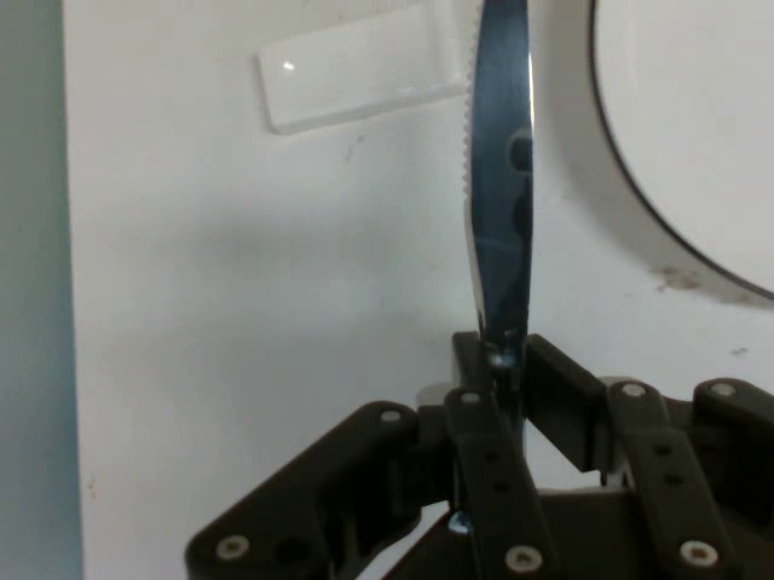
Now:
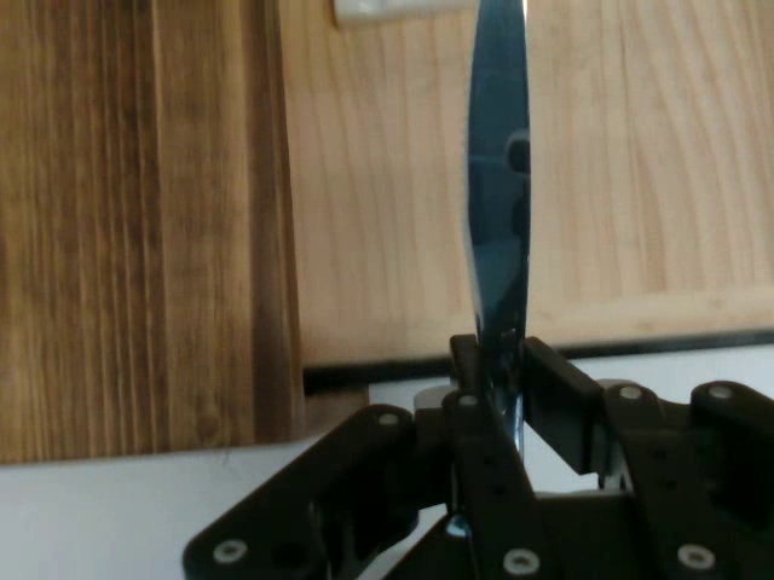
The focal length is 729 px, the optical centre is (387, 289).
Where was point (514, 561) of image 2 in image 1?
on the gripper
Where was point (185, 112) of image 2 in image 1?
out of view
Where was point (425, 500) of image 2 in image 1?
moved
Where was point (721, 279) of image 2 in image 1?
out of view
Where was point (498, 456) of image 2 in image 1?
on the gripper
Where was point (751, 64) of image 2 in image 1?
out of view
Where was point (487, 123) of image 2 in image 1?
moved
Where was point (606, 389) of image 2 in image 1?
on the gripper
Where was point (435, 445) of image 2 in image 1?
moved
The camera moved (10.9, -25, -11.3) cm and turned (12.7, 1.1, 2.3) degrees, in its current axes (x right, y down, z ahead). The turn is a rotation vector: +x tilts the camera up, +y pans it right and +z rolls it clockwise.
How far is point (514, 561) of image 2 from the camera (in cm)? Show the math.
Same point in image 1: it moves with the camera, so can't triangulate
Estimated depth ≈ 9.3 cm
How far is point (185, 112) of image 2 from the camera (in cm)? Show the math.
Same point in image 1: out of view, so can't triangulate
Estimated depth ≈ 29.4 cm
